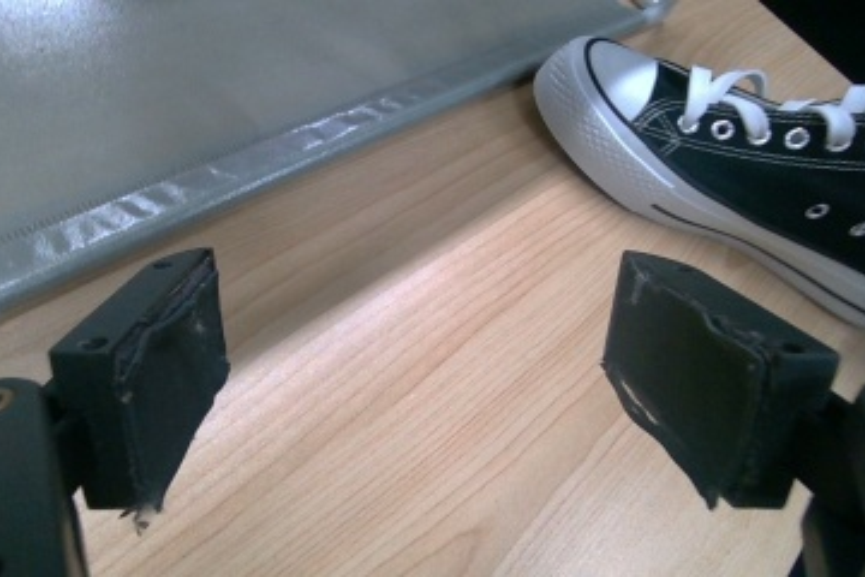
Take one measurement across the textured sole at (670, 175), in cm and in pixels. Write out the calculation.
Real size ≈ 21.4 cm
Opposite edges: (541, 67), (834, 313)
Size in pixels = sqrt((834 - 541)^2 + (313 - 67)^2) = 383 px
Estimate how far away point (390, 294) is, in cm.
22.1
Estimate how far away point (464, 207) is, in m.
0.254
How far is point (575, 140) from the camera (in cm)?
27.2
